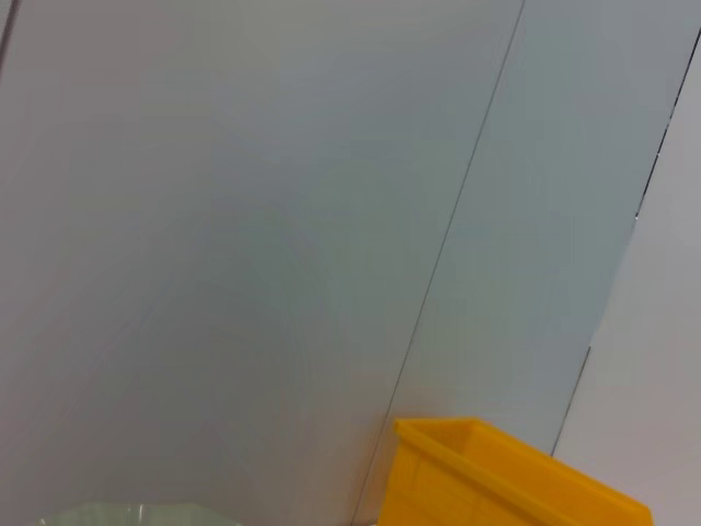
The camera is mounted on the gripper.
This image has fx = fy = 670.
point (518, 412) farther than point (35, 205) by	48 cm
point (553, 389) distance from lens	88 cm
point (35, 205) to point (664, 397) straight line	79 cm
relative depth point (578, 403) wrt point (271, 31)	50 cm
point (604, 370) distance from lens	91 cm
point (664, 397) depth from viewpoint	86 cm
